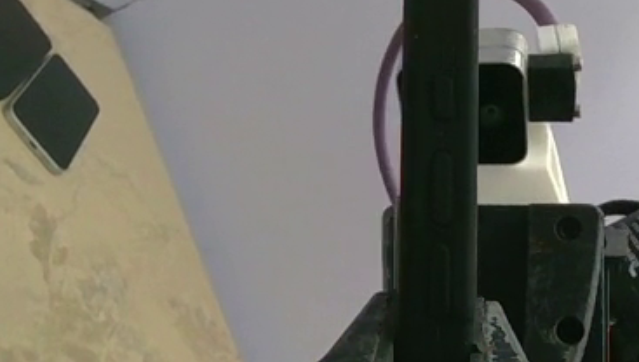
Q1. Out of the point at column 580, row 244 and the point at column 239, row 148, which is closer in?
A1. point at column 580, row 244

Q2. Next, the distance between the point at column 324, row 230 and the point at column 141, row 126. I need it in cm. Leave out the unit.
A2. 24.5

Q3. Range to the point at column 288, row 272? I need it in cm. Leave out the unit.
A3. 90.6

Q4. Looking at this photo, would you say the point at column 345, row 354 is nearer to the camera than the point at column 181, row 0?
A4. Yes.

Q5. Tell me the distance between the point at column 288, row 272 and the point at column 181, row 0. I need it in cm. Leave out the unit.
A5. 37.7

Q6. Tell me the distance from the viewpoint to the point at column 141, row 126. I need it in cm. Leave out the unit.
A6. 93.5

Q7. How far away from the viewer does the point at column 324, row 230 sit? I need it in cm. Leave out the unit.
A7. 90.3

